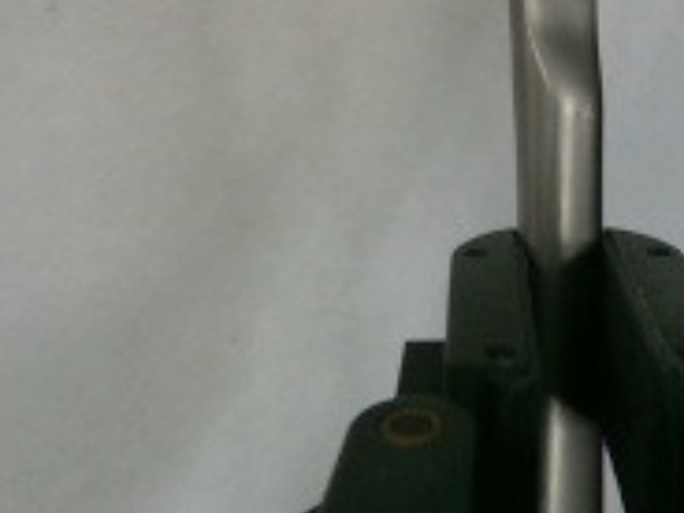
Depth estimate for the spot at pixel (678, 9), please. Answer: Roughly 16.5 centimeters.
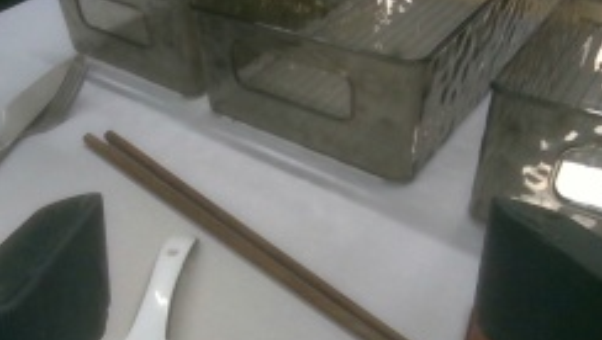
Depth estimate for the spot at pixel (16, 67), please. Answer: Roughly 43.6 centimeters.
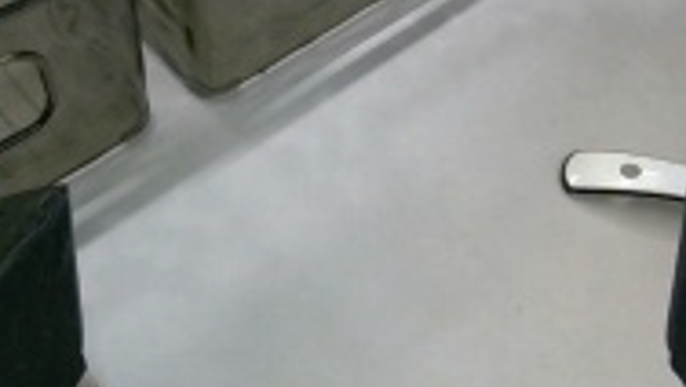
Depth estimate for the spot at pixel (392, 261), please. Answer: Roughly 24.4 centimeters.
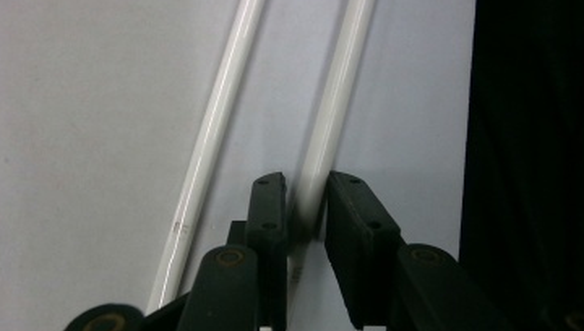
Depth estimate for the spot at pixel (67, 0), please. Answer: Roughly 10.3 centimeters.
